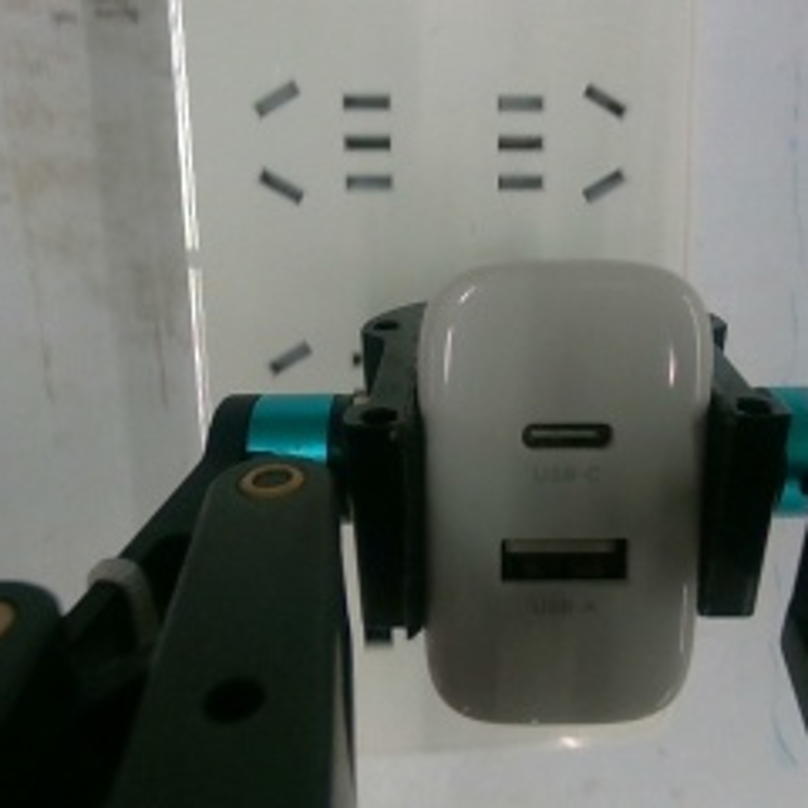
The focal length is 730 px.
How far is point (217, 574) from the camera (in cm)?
6.4
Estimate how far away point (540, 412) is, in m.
0.09
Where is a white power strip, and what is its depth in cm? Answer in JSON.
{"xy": [435, 136], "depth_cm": 11.8}
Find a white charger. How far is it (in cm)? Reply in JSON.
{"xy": [563, 345], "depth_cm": 8.9}
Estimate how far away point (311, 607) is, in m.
0.06
